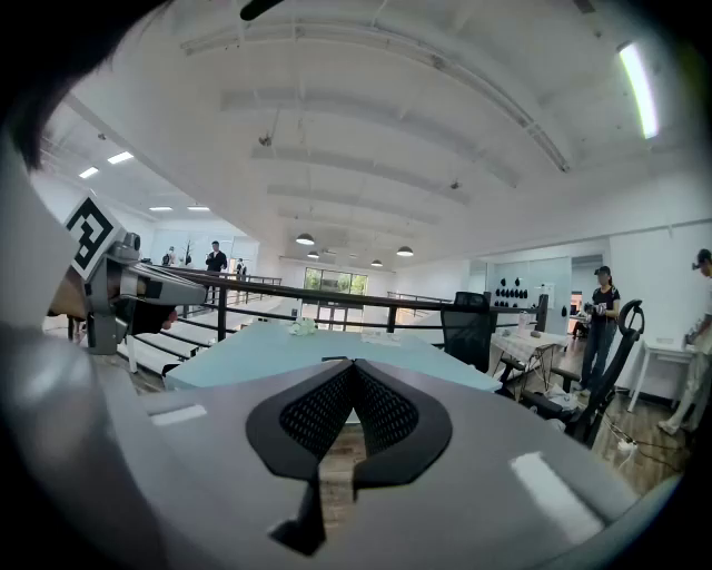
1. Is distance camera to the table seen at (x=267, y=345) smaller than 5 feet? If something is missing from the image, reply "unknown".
Yes
